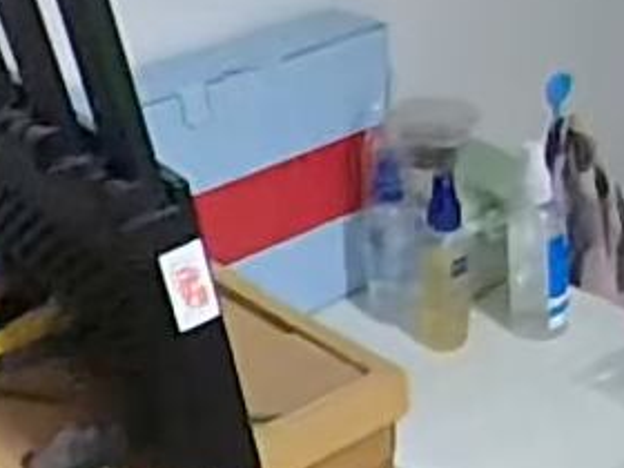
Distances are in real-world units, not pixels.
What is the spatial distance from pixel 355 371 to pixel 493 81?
0.695 meters

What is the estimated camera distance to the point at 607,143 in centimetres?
173.0

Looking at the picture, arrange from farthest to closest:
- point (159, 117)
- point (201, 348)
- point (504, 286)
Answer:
point (504, 286)
point (159, 117)
point (201, 348)

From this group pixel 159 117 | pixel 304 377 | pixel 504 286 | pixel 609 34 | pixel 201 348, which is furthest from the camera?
pixel 609 34

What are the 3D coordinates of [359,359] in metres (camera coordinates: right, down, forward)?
(0.018, 0.048, 0.503)

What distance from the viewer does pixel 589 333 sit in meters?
0.826

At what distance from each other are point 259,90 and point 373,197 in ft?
0.356

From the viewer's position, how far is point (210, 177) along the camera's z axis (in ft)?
2.664

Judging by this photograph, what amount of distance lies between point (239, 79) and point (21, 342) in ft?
1.234

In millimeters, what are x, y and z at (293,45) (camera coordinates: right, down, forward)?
(-11, -116, 826)

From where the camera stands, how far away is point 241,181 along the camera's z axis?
32.62 inches

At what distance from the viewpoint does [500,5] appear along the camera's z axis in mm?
1166

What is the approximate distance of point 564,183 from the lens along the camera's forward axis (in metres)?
1.112

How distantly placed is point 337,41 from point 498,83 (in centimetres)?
34.6

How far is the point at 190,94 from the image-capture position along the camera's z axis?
2.623 ft

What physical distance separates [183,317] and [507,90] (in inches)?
30.50

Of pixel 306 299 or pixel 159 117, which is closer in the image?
pixel 159 117

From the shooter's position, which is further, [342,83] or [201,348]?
[342,83]

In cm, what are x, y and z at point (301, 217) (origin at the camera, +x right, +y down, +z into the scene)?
(-0.6, -1.1, 86.1)

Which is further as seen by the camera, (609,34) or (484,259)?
(609,34)

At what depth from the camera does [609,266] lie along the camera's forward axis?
1.120 meters

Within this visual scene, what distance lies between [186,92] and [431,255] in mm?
182

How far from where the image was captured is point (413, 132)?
0.857 metres
